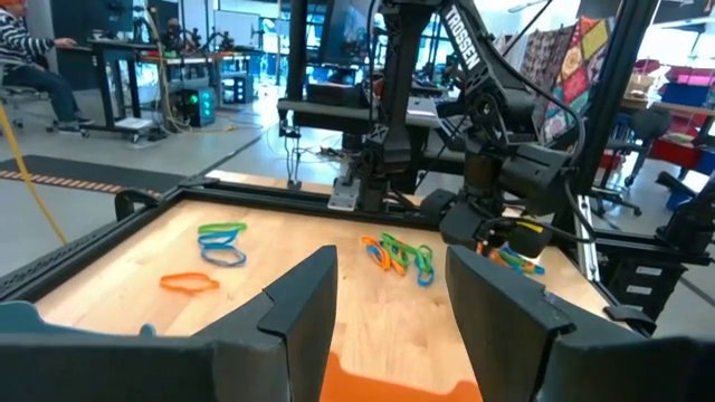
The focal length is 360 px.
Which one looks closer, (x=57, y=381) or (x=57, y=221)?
(x=57, y=381)

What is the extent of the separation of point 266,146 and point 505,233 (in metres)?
3.828

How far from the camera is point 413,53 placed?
58.8 cm

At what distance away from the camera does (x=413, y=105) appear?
1.204m

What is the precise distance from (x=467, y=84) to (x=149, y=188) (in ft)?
9.391

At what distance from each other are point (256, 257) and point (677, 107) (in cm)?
424.3

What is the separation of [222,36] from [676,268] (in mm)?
5137

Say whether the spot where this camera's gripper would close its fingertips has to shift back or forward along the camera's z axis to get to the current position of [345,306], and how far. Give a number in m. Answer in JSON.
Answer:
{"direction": "forward", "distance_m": 0.343}

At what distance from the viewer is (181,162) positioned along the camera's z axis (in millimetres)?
3343

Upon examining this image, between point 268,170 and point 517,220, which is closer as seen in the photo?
point 517,220

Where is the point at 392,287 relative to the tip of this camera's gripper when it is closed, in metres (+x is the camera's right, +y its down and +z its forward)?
(0.034, 0.095, 0.391)

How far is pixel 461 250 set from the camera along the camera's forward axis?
0.102 meters

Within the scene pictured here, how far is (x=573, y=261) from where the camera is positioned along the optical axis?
0.624 meters

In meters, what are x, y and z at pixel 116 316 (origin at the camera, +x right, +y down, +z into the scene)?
(-0.268, 0.123, 0.395)

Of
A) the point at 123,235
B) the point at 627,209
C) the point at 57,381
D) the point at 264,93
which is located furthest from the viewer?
the point at 264,93

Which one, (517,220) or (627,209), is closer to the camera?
(517,220)

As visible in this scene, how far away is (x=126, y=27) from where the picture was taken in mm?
3944

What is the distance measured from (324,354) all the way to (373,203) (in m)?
0.594

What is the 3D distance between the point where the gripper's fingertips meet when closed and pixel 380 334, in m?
0.331

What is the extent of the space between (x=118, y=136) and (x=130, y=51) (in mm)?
905

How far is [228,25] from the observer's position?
467.8cm

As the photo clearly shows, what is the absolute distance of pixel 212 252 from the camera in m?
0.530

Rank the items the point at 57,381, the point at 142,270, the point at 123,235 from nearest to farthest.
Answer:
the point at 57,381 → the point at 142,270 → the point at 123,235

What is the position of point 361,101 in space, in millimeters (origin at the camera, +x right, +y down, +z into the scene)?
(3, -292, 1020)

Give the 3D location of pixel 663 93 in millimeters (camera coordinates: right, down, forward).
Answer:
(2972, -1096, 3518)

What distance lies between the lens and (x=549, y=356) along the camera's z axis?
6.0cm

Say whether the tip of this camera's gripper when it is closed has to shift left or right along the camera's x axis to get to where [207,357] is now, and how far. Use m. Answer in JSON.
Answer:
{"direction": "left", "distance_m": 0.025}
